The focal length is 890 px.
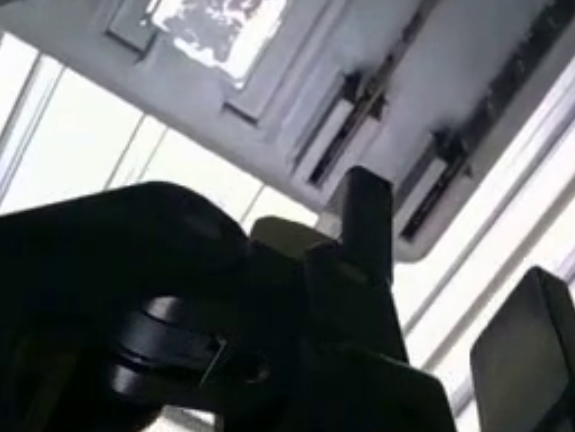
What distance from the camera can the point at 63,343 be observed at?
0.089 meters

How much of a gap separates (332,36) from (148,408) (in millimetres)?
211

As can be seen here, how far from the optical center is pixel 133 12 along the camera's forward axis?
0.963ft

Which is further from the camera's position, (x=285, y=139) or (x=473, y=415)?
(x=473, y=415)

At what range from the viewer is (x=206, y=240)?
0.349 feet

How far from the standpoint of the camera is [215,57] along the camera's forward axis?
291 mm

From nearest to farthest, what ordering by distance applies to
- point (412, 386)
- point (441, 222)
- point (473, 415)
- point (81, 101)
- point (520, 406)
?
point (412, 386) < point (520, 406) < point (441, 222) < point (81, 101) < point (473, 415)

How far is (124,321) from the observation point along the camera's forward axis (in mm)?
94

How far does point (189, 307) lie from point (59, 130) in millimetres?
248

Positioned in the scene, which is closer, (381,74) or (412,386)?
(412,386)

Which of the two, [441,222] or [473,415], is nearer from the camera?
[441,222]

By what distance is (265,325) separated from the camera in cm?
10.0

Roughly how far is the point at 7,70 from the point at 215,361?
24.9cm

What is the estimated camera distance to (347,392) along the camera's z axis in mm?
89

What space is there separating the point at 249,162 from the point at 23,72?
3.28 inches

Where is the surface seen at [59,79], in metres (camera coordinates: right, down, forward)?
(-0.077, -0.046, 0.324)

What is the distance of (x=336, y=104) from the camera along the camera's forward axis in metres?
0.288

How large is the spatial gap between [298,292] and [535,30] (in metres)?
0.205

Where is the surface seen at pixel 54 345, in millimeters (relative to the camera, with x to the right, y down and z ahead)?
(-22, 13, 89)

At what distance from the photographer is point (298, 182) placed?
30.9 cm

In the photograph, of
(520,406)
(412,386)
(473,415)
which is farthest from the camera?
(473,415)

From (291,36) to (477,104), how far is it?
2.55 inches

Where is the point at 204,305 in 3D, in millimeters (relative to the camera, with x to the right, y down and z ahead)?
(-9, 10, 97)
